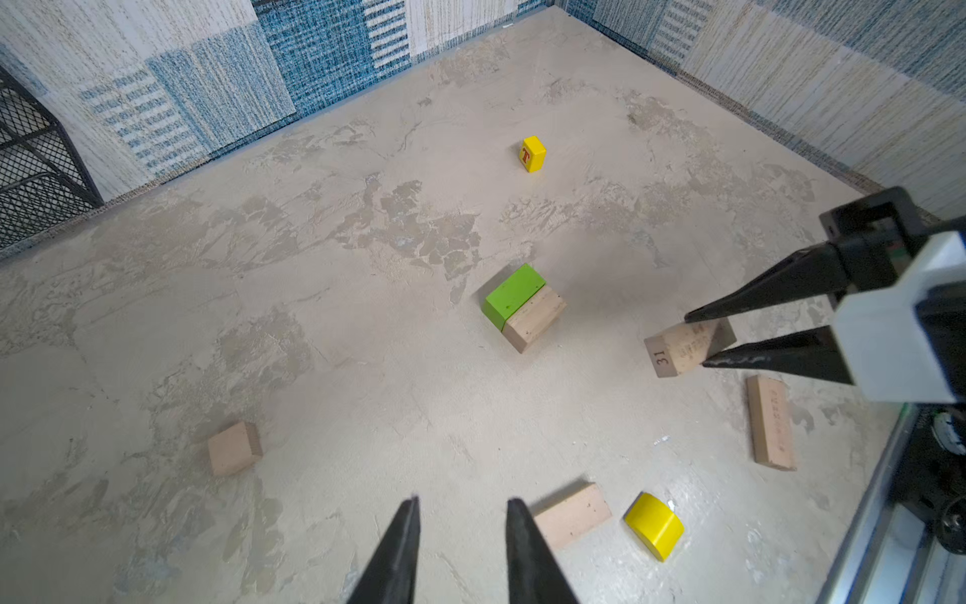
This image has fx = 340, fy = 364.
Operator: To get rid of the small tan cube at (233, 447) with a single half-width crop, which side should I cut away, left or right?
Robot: left
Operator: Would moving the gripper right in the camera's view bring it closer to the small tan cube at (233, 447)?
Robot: no
